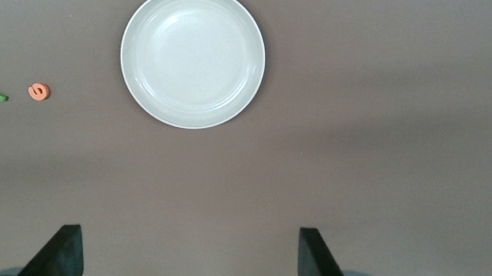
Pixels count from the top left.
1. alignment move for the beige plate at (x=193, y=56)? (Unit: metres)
0.021 metres left and 0.082 metres up.
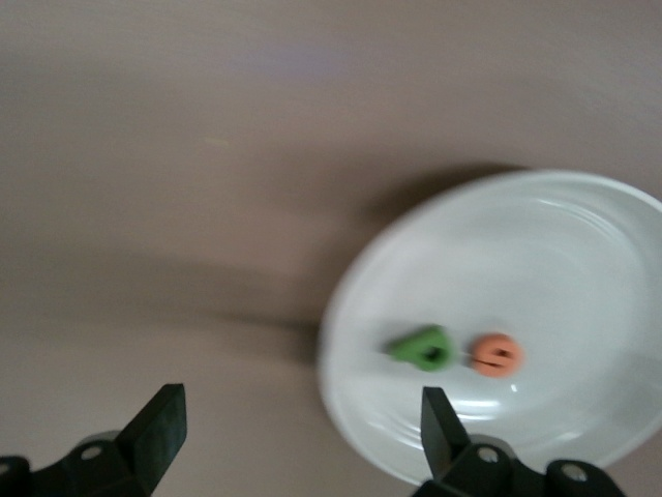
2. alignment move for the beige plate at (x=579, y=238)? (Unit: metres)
0.133 metres right and 0.061 metres up.
